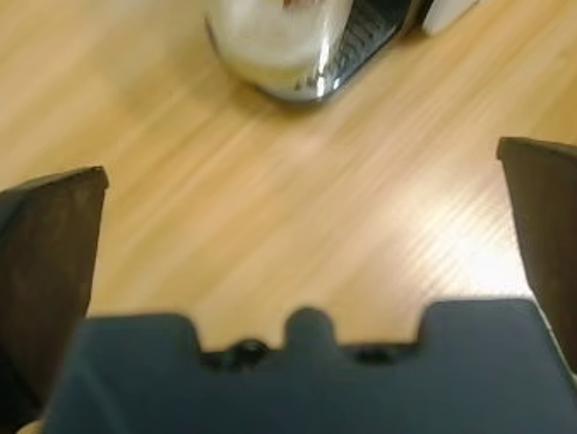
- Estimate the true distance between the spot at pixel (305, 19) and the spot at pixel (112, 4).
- About 14.2 cm
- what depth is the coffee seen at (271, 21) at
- About 19.4 cm
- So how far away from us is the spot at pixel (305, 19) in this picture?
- About 19.6 cm
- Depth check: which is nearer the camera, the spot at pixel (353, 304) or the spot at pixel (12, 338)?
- The spot at pixel (12, 338)
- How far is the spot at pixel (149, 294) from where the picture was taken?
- About 25.1 cm
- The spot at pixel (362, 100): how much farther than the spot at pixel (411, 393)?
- About 22.7 cm
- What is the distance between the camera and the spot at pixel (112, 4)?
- About 28.2 cm
